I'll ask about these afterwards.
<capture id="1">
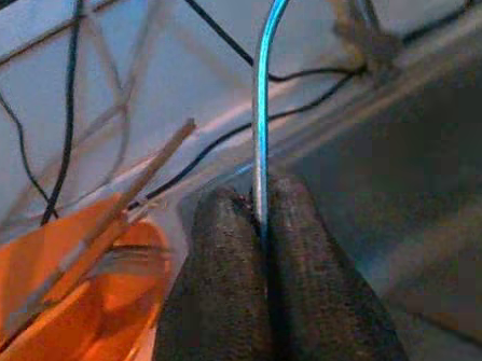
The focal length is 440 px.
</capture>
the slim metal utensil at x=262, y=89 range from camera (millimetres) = 99
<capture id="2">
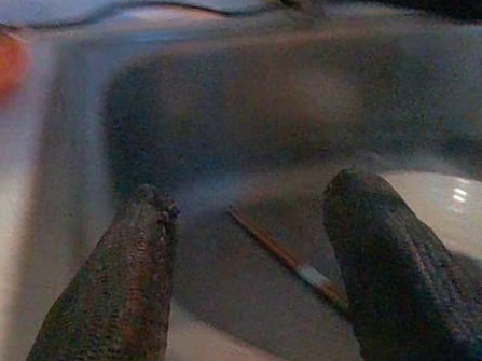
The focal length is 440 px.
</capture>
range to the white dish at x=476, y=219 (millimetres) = 436
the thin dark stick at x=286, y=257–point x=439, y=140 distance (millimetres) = 255
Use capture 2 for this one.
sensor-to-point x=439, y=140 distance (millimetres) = 528
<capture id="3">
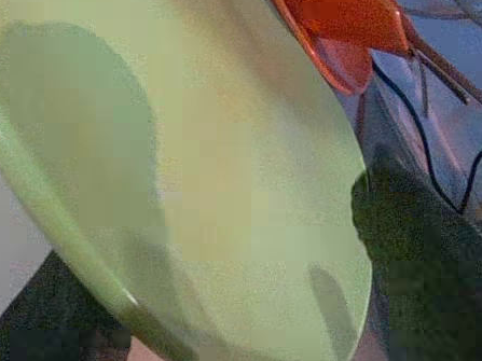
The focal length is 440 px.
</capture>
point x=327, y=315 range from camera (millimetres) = 132
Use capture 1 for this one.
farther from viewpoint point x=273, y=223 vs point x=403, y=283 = point x=403, y=283
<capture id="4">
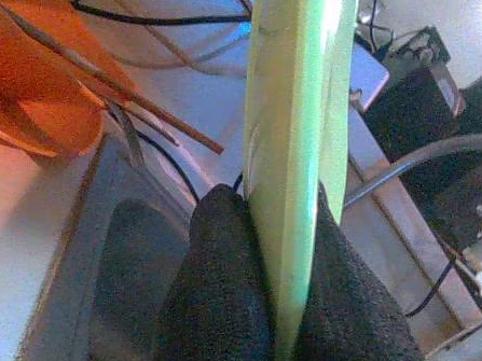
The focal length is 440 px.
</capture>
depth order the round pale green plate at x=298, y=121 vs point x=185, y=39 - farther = point x=185, y=39
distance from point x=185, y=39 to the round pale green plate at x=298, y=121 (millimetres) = 453
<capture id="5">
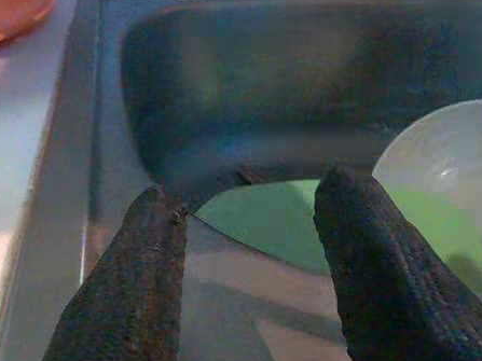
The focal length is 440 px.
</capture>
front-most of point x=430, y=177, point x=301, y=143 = point x=430, y=177
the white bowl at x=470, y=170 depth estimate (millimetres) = 415
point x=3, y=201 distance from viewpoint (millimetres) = 157
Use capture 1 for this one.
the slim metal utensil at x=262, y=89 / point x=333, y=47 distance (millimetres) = 434
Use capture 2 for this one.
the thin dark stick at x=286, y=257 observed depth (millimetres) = 415
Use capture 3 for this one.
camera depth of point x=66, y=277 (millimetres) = 65
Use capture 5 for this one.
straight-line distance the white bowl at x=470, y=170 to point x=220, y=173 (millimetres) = 238
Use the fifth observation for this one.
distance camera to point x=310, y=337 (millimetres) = 108
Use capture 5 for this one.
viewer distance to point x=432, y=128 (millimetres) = 414
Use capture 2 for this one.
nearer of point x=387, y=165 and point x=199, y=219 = point x=199, y=219
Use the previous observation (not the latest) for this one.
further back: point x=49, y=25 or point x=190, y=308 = point x=49, y=25
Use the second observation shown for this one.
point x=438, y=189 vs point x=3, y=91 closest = point x=3, y=91
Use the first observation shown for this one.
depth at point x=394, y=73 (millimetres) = 466
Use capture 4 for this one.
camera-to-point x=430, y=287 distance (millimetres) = 666
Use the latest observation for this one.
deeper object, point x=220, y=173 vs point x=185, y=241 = point x=220, y=173
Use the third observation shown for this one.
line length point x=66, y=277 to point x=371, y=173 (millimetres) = 68
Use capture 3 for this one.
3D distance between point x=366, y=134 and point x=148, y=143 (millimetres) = 303
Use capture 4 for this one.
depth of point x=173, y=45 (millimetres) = 487
